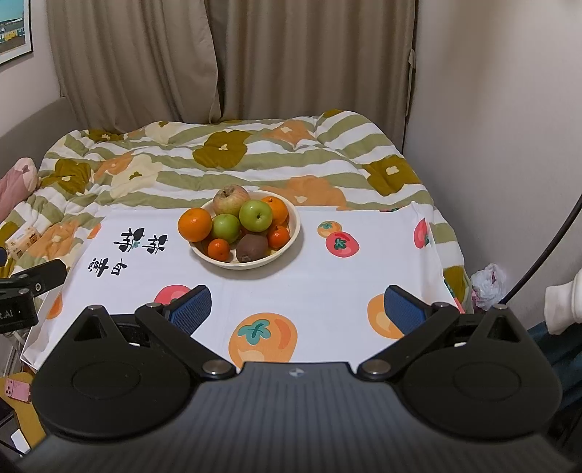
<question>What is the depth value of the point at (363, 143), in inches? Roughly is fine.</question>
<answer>The depth is 44 in.</answer>
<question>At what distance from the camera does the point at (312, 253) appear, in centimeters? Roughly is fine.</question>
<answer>46 cm, roughly.</answer>
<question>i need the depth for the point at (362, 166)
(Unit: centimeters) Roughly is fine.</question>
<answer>The depth is 103 cm.</answer>
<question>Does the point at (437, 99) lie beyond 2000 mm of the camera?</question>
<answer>No.</answer>
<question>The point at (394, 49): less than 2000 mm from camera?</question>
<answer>Yes.</answer>
